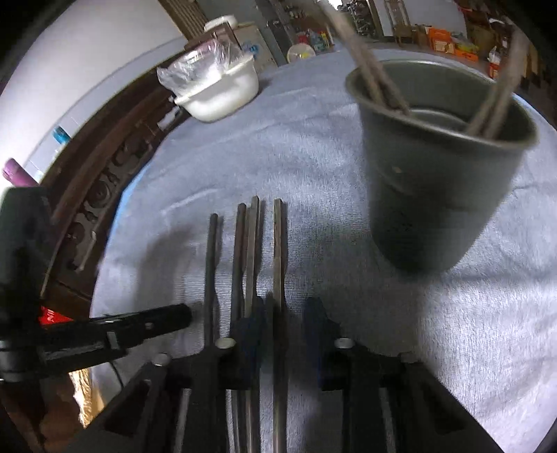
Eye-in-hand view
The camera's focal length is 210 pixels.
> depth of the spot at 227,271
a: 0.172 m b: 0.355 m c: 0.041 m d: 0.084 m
a
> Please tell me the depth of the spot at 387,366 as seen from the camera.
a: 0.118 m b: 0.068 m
b
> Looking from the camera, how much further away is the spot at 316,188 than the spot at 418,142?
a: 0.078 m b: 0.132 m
b
